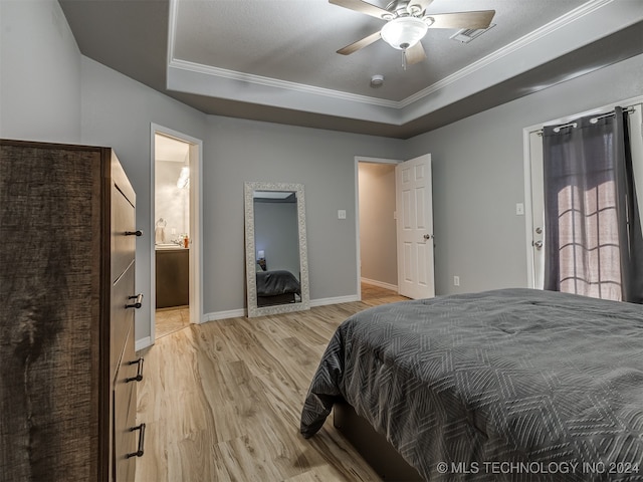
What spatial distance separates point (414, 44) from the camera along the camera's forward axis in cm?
216

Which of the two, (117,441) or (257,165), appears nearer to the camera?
(117,441)

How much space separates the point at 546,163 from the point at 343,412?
3031 mm

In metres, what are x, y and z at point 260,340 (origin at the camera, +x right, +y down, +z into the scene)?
(-0.57, 0.94, 2.95)

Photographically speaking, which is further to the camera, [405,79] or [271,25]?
[405,79]

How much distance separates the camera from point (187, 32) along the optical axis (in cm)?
255

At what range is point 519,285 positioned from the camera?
133 inches

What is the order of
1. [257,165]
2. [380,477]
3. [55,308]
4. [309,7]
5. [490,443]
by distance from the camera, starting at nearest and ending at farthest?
[55,308], [490,443], [380,477], [309,7], [257,165]

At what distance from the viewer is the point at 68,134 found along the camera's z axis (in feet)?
6.88

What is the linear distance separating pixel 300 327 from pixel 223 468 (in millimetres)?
1948

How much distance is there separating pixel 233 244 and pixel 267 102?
167 centimetres

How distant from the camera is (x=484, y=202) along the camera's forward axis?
3758mm

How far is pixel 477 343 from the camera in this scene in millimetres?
1045

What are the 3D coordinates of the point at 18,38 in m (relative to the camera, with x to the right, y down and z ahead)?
(-1.33, -0.89, 1.37)

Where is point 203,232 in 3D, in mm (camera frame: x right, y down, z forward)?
(-1355, -98, 3588)

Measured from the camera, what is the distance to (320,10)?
233 cm

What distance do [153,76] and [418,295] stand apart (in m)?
3.98

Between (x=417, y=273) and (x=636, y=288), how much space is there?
2.28 meters

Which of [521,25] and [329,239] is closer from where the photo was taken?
[521,25]

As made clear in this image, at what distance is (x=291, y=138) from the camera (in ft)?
13.5

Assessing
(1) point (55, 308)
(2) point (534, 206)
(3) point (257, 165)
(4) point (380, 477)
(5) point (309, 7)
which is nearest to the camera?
(1) point (55, 308)

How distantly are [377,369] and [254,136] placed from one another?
3413 mm

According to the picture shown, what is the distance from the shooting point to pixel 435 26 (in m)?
2.10
